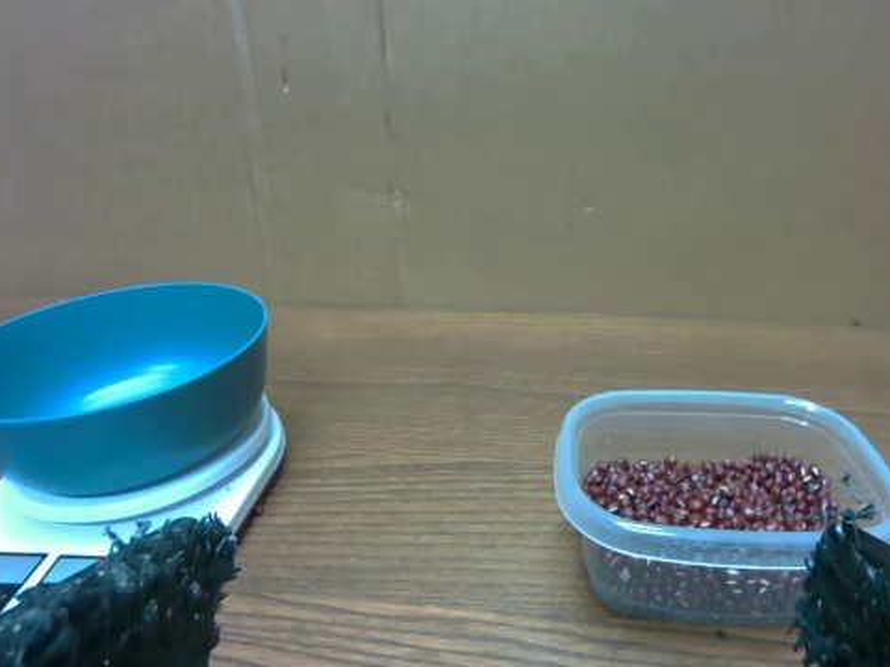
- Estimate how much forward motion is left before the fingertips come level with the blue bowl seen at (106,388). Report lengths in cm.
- 27.5 centimetres
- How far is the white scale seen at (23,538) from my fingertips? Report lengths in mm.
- 350 millimetres
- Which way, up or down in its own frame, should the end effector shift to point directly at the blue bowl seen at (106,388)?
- down
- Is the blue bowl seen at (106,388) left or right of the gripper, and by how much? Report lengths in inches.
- left: 11.1 inches
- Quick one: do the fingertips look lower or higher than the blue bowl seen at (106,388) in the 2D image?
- lower
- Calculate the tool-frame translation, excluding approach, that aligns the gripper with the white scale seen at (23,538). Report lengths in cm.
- left: 26.4 centimetres / down: 15.8 centimetres
